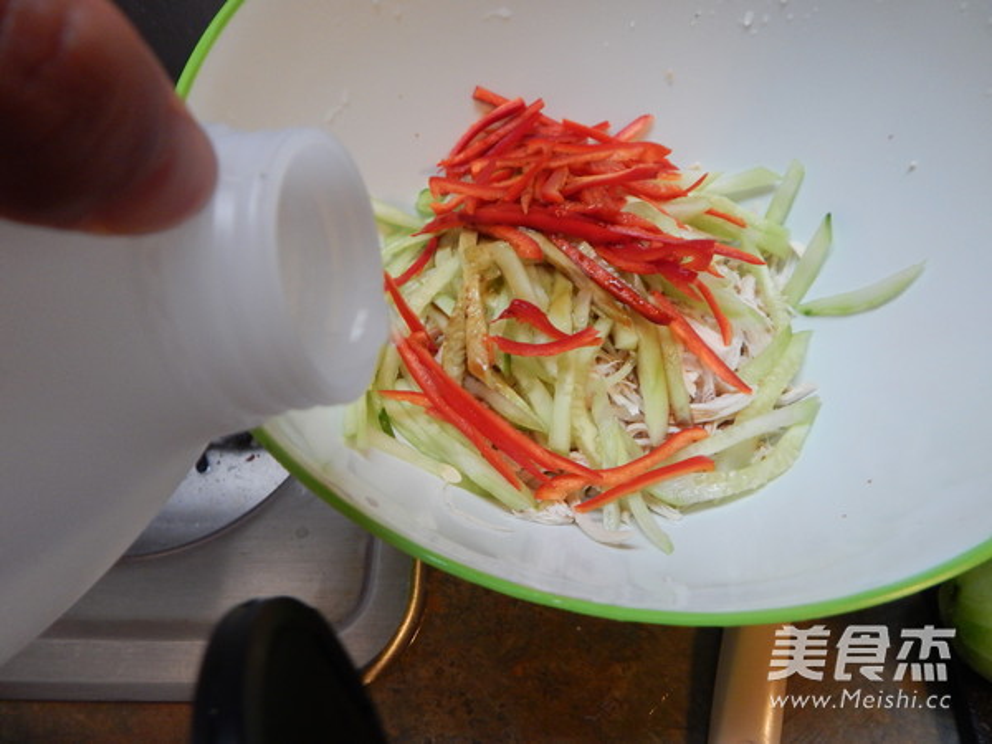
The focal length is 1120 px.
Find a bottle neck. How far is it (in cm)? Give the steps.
Location: (275, 280)
Edge pixels: (252, 425), (295, 131)
Size in pixels = √((295 - 252)² + (425 - 131)²) = 297 px
Physical size ≈ 3.8 cm
Distance from the camera = focal length · physical size / size in pixels = 1120 · 3.8 / 297 = 14.3 cm
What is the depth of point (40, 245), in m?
0.14
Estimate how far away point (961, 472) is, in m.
0.20
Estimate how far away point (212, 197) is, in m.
0.14
